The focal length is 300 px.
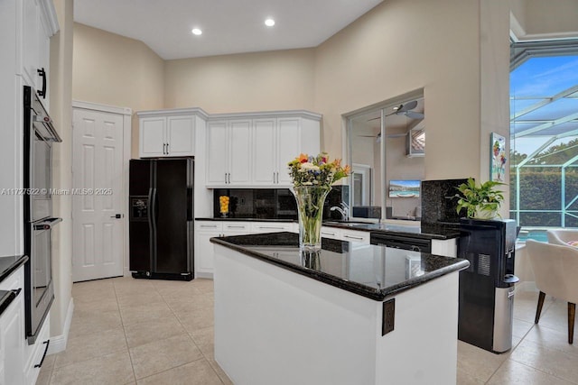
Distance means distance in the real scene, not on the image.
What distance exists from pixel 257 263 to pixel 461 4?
3252 millimetres

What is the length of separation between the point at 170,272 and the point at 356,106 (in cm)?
353

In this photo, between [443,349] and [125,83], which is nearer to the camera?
[443,349]

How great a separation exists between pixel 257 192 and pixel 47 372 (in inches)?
132

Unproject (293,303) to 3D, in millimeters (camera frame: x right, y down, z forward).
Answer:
(19, 531, 1443)

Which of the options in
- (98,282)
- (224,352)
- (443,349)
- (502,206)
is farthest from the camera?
(98,282)

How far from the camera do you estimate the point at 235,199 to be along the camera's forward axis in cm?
504

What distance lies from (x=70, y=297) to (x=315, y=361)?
10.3 ft

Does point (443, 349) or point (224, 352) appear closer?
point (443, 349)

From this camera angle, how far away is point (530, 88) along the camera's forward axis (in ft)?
12.8

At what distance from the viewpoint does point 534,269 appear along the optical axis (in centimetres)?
281

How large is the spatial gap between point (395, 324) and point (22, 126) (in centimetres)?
199

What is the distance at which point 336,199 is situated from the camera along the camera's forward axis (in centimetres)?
444

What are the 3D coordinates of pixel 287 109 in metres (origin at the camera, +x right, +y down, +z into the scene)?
(-0.02, -1.36, 4.94)

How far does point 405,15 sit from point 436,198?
2188 mm

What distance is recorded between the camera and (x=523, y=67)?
12.7 ft

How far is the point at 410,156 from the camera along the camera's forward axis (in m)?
3.69

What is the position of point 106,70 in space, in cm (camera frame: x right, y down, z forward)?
(-271, -181, 447)

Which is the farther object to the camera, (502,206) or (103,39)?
(103,39)

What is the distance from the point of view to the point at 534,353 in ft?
7.71

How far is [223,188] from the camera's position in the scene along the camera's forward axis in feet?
16.4

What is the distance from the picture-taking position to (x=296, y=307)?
1.42 metres

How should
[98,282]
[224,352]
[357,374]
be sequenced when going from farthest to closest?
[98,282] > [224,352] > [357,374]
